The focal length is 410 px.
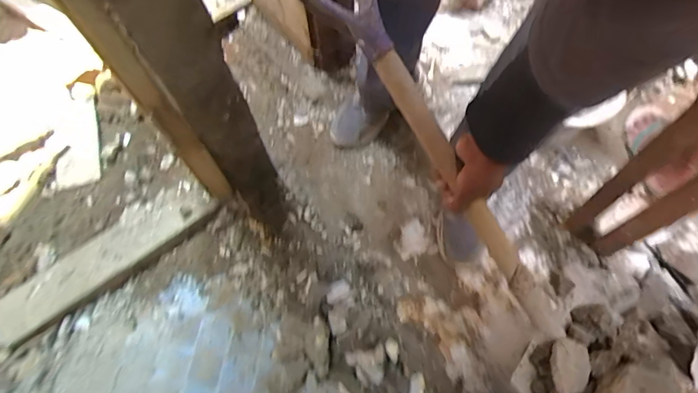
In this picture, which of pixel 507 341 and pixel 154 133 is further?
pixel 154 133

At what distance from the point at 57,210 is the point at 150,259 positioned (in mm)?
297

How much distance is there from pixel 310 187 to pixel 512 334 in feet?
1.818

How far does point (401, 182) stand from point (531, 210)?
30.8 cm

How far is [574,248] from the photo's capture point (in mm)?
895

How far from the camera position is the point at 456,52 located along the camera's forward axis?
45.54 inches

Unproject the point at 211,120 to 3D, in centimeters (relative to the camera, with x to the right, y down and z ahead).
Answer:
(-22.6, -12.5, 67.2)

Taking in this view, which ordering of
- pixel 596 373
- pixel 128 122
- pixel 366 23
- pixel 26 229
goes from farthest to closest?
pixel 128 122 > pixel 26 229 > pixel 596 373 > pixel 366 23

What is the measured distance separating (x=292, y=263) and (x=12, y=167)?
0.740m

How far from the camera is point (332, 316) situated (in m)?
0.801

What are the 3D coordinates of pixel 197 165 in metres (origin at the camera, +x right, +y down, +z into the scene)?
(-0.280, -0.058, 0.756)

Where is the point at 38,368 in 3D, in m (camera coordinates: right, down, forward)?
(-0.623, 0.346, 0.818)

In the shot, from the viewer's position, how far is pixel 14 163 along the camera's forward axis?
39.38 inches

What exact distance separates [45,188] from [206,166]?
1.699 ft

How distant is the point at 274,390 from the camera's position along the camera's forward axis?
78.1cm

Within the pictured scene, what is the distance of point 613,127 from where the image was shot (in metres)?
0.993

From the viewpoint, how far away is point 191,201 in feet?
2.999

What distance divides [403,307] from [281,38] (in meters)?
0.782

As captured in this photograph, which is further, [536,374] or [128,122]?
[128,122]

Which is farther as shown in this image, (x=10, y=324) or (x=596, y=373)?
(x=10, y=324)

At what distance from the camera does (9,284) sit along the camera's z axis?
905mm

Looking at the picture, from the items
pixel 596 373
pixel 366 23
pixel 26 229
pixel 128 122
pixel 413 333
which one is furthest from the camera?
pixel 128 122

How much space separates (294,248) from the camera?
894 millimetres
